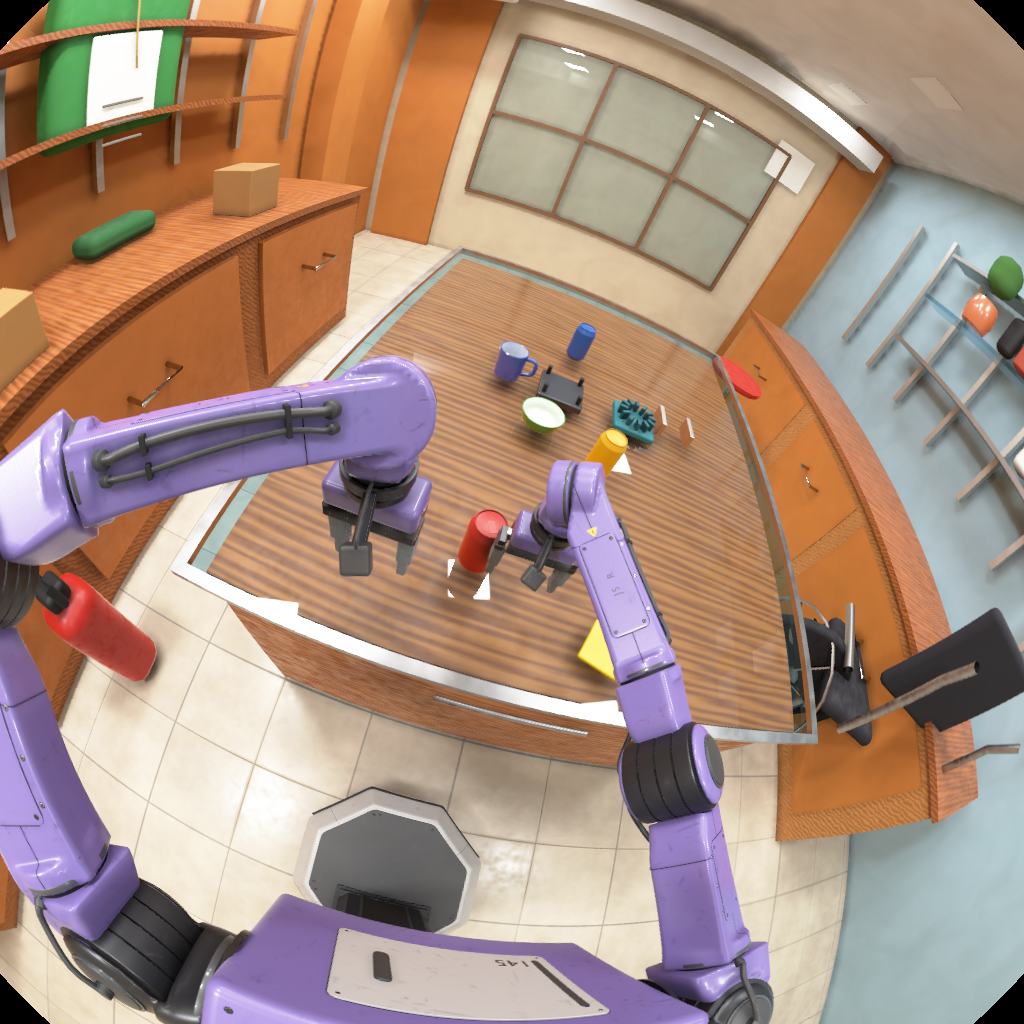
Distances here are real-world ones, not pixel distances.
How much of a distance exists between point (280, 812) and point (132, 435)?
4.381 feet

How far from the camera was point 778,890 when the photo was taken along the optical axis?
1.060 m

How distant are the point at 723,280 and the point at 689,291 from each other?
38.5 centimetres

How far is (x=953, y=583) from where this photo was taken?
1.321 metres

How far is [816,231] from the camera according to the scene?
2.573m

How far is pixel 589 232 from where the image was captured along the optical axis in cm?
328.4

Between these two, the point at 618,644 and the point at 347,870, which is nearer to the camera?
the point at 618,644

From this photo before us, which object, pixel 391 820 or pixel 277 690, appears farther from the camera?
pixel 277 690

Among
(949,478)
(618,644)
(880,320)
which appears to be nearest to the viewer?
(618,644)

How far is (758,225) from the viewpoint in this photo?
2.797 m

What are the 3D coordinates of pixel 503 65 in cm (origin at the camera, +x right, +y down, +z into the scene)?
(-7.4, -389.1, 210.8)

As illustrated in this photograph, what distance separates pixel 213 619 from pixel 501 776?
3.786 ft

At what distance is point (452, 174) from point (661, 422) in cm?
365.4

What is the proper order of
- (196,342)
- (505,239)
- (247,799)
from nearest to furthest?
1. (247,799)
2. (196,342)
3. (505,239)

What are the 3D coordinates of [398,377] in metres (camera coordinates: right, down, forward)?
(-0.076, -0.090, 0.261)

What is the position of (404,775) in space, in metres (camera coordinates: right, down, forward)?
(-0.347, 0.850, 1.124)

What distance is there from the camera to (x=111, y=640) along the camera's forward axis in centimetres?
74.8

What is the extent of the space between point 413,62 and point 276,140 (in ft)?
5.888

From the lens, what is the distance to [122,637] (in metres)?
0.801

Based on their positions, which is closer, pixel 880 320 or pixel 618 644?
pixel 618 644

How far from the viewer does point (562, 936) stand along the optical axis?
0.878 metres

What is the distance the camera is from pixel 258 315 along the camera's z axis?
4.937 ft

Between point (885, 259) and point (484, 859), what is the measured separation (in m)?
4.796
